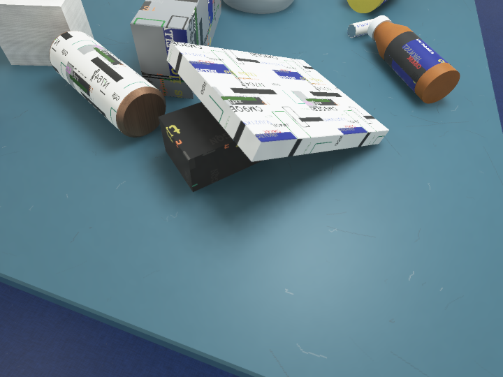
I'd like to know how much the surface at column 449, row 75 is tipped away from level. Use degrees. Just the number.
90

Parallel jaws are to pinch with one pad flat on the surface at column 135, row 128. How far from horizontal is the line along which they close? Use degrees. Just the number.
0

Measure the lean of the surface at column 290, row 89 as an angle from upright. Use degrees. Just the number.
69

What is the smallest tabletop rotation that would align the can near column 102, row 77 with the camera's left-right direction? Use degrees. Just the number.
44

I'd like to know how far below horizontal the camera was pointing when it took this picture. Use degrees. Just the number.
53

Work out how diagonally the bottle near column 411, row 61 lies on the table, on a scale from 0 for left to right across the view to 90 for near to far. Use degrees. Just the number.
73

